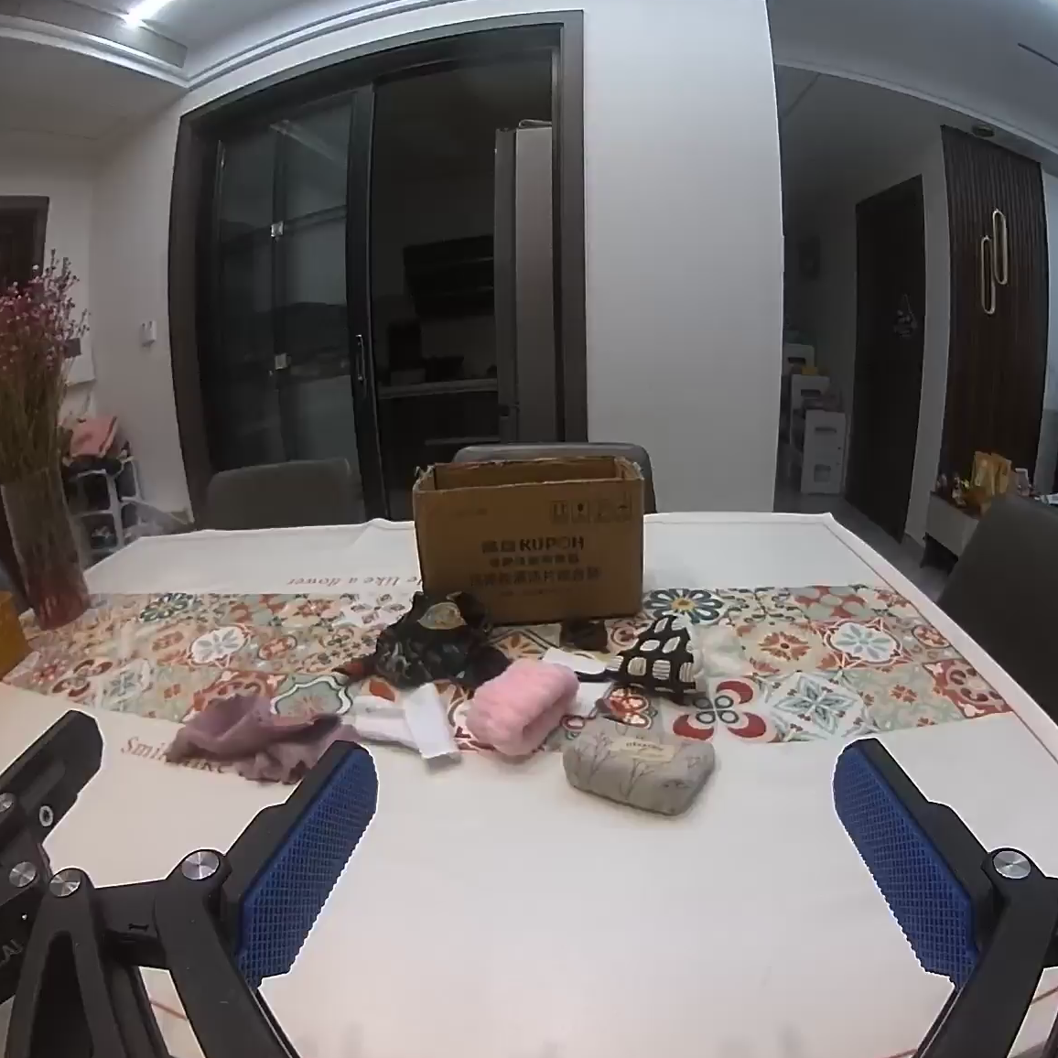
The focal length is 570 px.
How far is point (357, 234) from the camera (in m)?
1.485
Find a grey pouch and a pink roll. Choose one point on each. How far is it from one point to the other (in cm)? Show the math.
Grey pouch: pixel (640, 767), depth ≈ 35.7 cm
Pink roll: pixel (521, 703), depth ≈ 40.3 cm
Gap in the image plane ≈ 9.1 cm
Depth gap = 40.3 - 35.7 = 4.6 cm
Straight-line distance = sqrt(gap in the image plane^2 + depth gap^2) = sqrt(9.1^2 + 4.6^2) = 10.2 cm
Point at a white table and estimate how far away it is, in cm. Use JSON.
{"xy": [597, 912], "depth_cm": 28.4}
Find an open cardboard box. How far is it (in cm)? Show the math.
Location: (530, 541)
Edge pixels: (416, 536), (643, 540)
Size in the image = sqrt((643 - 416)^2 + (540 - 536)^2) = 227 px
Physical size ≈ 23.0 cm
Distance = focal length * physical size / size in the image = 570 * 23.0 / 227 = 57.8 cm
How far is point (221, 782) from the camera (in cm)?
35.5
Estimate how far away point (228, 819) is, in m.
0.320
